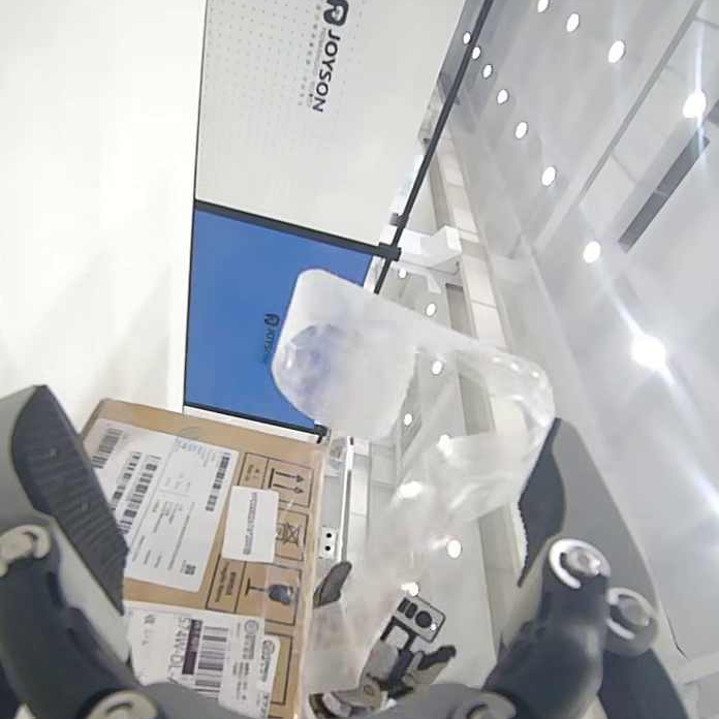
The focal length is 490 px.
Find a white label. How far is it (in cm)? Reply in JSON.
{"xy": [253, 510], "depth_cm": 29.8}
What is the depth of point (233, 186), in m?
2.347
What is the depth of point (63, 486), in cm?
9.6
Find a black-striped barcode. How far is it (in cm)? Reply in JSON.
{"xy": [112, 438], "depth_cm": 30.1}
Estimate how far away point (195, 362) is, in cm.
318.6
